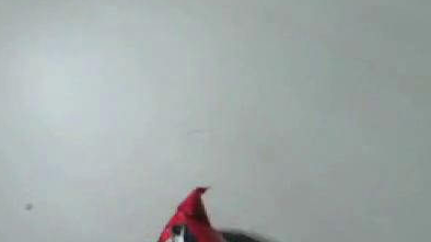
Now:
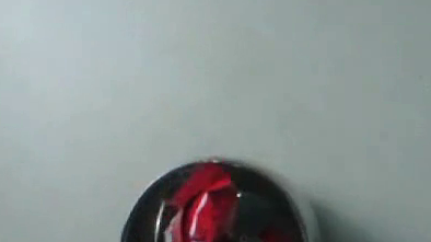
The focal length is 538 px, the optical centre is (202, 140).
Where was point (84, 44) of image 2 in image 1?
[117, 132]
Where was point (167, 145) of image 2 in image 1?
hidden
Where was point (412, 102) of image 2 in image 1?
[402, 180]
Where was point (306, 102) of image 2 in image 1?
[308, 181]
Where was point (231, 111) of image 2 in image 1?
[242, 189]
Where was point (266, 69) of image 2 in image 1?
[272, 152]
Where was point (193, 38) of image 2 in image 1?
[209, 126]
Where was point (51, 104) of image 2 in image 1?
[88, 184]
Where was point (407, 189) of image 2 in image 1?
out of view
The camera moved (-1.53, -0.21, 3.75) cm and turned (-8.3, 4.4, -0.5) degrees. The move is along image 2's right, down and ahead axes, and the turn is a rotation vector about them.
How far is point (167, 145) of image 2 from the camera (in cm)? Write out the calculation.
Same point in image 1: hidden, so can't triangulate
Estimated depth ≈ 27.2 cm
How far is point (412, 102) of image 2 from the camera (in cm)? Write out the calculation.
Same point in image 1: (402, 180)
Lens distortion: small
With the camera's turn undone = (402, 180) rotated by (8.3, -4.4, 0.5) degrees = (356, 103)
Disparity in x = 356 − 412 = -56 px
Pixels from centre = 356 − 202 = 154 px
Depth = (focal length × move right − pixels from centre × move ahead) ÷ disparity = (538 × (-1.53) − 154 × 3.75) ÷ (-56) = (-823.14 − 577.5) ÷ (-56) = -1400.64 ÷ (-56) = 25.0 cm
